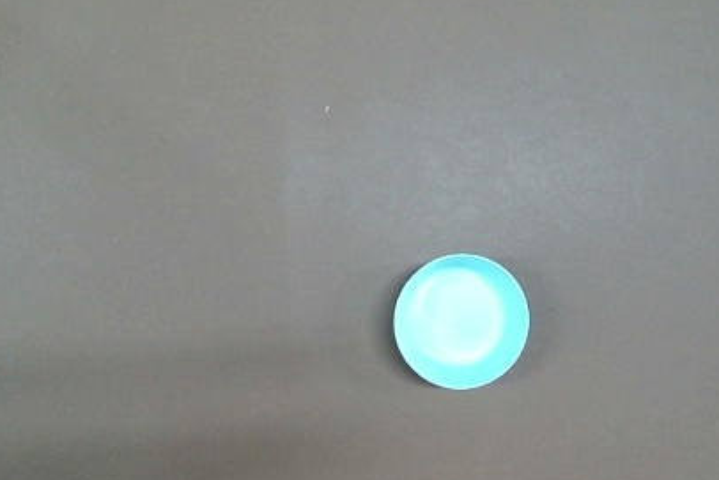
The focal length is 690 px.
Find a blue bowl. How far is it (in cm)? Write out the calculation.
Pixel: (463, 317)
Edges: (394, 321), (528, 321)
Size in pixels = 528 − 394 = 134 px
Physical size ≈ 12.3 cm
Depth = focal length × physical size / size in pixels = 690 × 12.3 / 134 = 63.3 cm
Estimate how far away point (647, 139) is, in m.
0.637
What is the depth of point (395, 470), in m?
0.668
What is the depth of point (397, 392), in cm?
65.9
